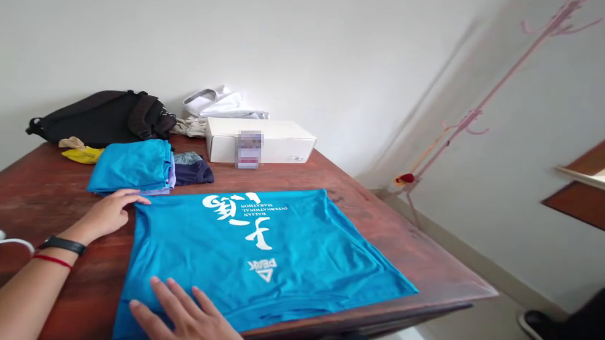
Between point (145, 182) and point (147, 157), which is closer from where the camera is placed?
point (145, 182)

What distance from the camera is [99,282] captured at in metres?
0.283

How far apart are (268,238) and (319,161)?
1.646ft

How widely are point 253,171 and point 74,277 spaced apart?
0.503 m

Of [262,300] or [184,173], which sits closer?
[262,300]

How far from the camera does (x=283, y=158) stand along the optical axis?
738 mm

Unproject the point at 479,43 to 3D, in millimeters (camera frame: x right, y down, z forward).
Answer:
(820, -818, 1323)

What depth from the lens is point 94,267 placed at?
0.292 m

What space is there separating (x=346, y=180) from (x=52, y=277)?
73.3 cm

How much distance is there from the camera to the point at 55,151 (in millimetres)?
484

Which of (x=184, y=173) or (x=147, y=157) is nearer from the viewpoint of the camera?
(x=147, y=157)

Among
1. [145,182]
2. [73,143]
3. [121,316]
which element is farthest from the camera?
[73,143]

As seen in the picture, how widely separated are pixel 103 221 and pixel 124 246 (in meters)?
0.076

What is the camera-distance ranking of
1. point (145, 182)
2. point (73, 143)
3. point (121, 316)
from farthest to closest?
1. point (73, 143)
2. point (145, 182)
3. point (121, 316)

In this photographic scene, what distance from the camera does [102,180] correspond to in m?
0.393

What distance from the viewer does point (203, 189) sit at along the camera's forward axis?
0.536m

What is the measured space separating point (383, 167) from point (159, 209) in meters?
1.748

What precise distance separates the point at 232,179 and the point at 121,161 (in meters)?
0.301

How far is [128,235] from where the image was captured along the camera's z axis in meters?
0.365

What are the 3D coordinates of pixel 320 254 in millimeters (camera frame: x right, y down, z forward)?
(27, 207, 468)

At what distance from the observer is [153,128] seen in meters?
0.587

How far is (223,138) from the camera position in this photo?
24.60 inches

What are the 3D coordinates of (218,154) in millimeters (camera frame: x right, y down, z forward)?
(-256, -63, 650)
